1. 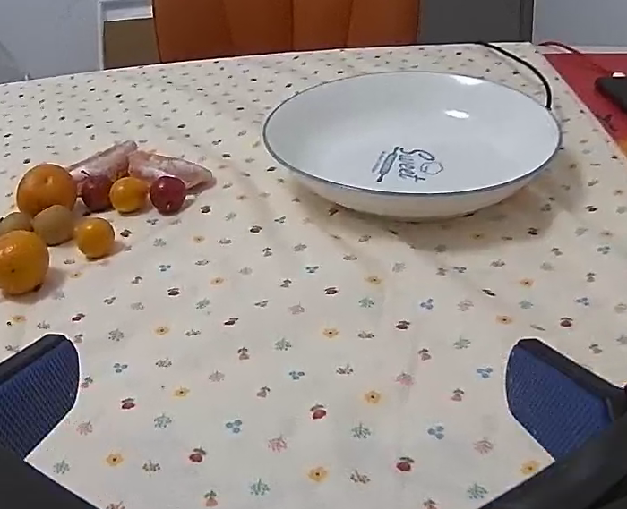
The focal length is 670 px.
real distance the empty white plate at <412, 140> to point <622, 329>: 241 millimetres
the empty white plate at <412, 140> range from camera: 506 millimetres
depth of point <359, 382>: 311 millimetres
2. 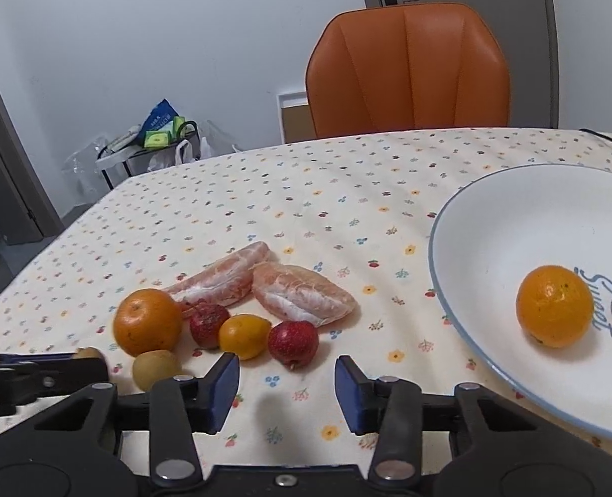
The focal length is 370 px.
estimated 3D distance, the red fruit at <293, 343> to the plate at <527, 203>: 177 millimetres
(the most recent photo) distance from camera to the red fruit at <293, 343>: 177 millimetres
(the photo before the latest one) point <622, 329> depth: 320 millimetres
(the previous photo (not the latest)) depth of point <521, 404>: 130 millimetres
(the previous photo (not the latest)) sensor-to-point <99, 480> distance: 268 millimetres
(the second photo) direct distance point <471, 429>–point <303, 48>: 1846 millimetres
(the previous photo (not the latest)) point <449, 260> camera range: 385 millimetres
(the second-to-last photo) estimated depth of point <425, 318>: 343 millimetres
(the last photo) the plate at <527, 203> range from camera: 217 millimetres
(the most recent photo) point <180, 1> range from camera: 1535 millimetres
